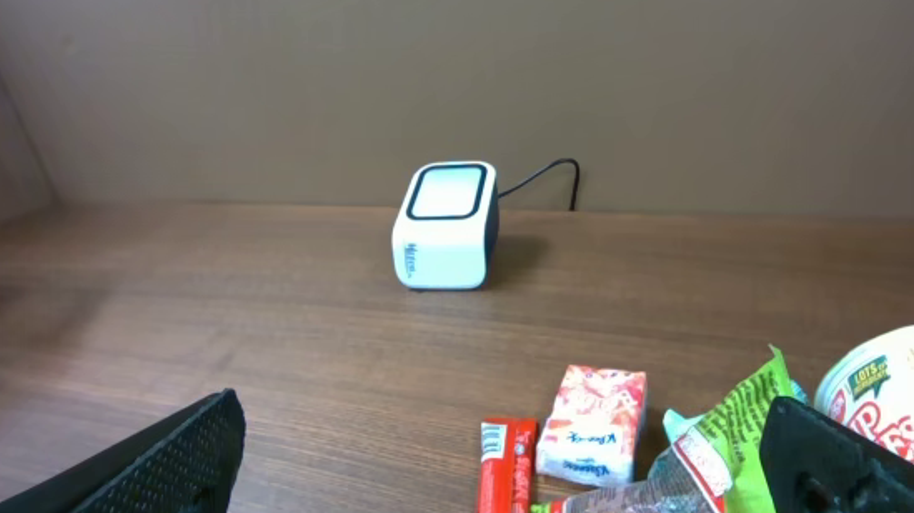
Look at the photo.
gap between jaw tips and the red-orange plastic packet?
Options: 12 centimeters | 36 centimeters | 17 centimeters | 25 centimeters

25 centimeters

